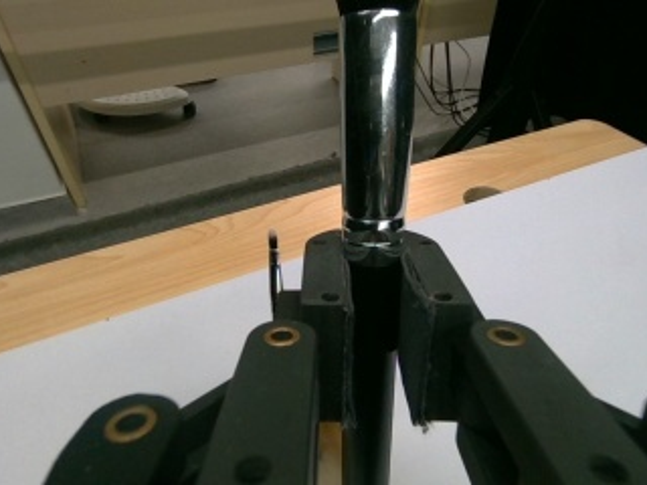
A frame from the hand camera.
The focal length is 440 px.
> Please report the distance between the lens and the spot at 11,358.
0.27 metres
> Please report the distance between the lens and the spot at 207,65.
1.26 metres
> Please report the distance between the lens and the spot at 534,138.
0.51 metres
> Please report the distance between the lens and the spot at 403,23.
0.08 metres
